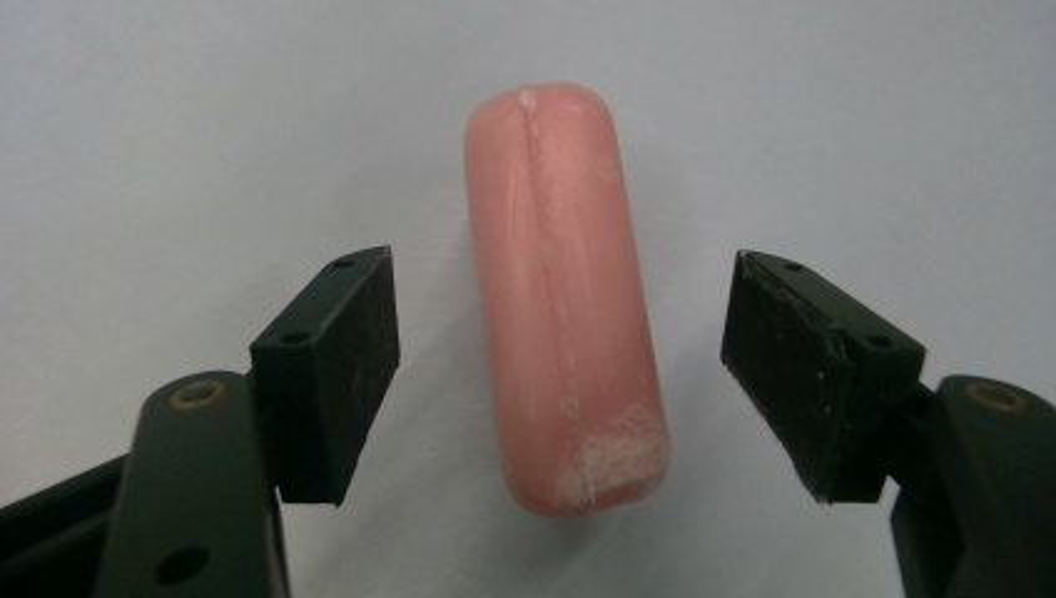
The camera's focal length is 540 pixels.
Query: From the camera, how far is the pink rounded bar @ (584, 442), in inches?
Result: 3.5 in, roughly.
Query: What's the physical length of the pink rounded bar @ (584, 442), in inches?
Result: About 3.0 in.
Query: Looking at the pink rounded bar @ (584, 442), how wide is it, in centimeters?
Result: Around 2.9 cm across.
